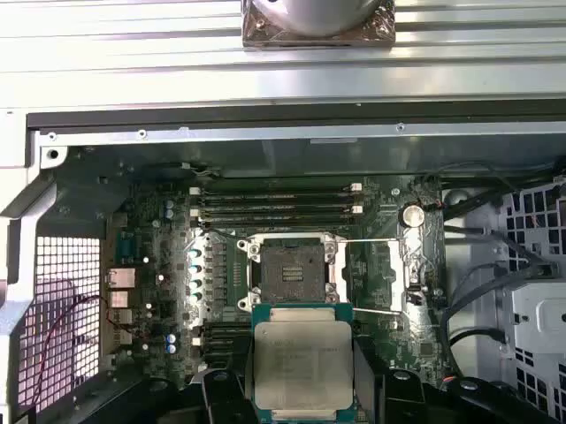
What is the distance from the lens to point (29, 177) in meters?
0.190

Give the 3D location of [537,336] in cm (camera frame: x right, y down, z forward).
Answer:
(17.7, 8.3, 24.0)

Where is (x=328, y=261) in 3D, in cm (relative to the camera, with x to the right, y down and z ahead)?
(4.4, 4.2, 32.3)

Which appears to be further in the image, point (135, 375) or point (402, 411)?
point (135, 375)

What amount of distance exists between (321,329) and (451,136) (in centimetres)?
12.5

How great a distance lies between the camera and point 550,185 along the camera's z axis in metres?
0.275

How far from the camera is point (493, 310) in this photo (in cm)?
33.3

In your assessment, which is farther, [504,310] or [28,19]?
[504,310]

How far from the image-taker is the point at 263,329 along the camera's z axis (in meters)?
0.155

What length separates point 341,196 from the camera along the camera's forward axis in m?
0.328

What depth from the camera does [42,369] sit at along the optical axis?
22.0 cm

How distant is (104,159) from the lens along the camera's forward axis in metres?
0.247

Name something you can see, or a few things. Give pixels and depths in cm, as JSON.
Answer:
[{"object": "cpu", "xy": [302, 369], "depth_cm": 15.5}]

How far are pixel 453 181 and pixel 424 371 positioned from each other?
18.2cm

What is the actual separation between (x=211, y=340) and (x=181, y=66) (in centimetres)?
23.4

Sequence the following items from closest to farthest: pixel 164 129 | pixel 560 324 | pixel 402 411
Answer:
pixel 402 411, pixel 164 129, pixel 560 324

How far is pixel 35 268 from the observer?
22.0 centimetres

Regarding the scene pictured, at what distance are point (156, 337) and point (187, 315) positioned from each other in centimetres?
3.5
